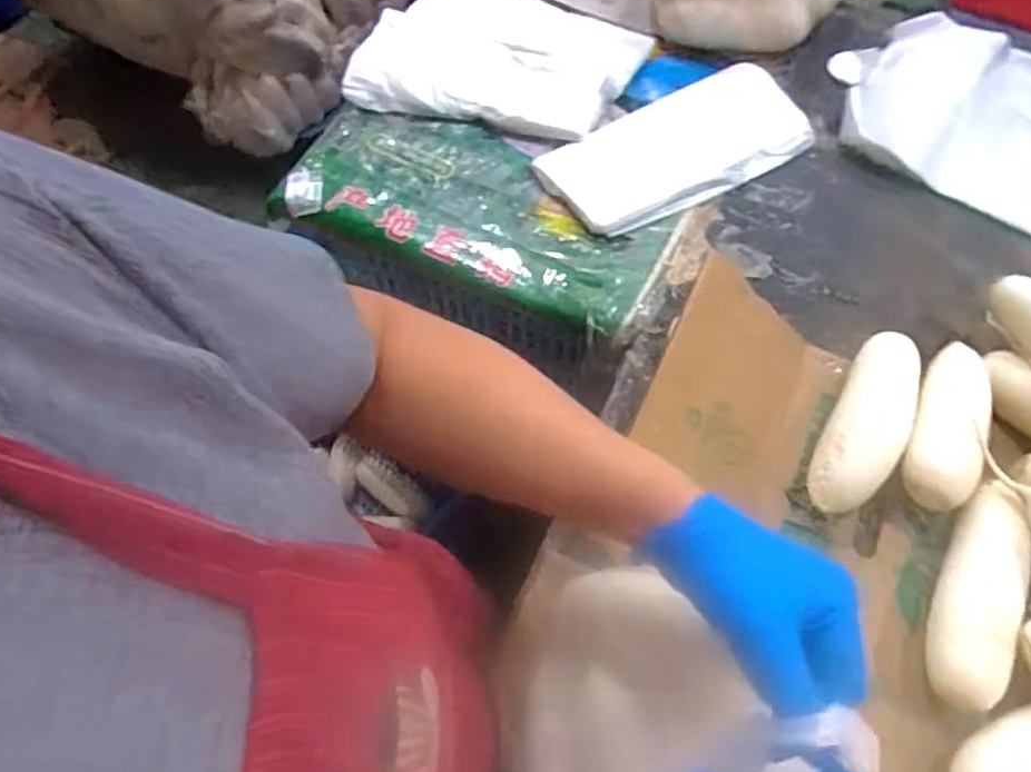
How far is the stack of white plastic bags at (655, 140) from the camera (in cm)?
80.3
